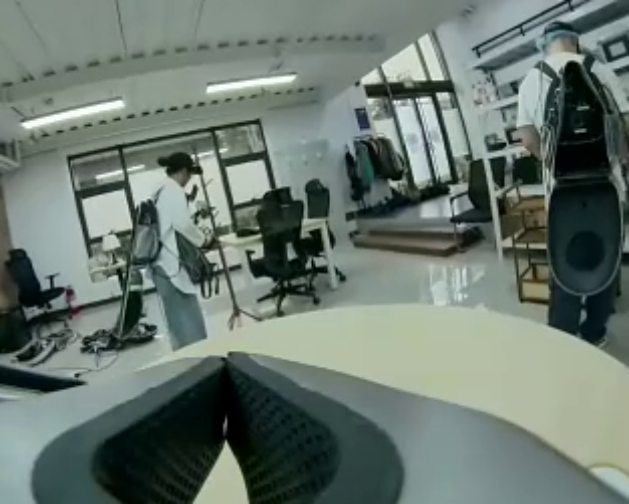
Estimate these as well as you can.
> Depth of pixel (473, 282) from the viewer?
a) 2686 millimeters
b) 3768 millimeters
a
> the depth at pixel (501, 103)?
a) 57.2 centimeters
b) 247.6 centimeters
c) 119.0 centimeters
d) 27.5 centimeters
b
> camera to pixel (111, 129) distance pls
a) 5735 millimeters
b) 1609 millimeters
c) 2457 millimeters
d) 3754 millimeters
d
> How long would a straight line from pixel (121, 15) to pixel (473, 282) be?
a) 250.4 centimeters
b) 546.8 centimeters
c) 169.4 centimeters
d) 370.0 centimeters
d
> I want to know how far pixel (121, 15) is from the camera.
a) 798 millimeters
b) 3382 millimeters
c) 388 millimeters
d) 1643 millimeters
d
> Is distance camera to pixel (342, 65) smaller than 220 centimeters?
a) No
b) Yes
a
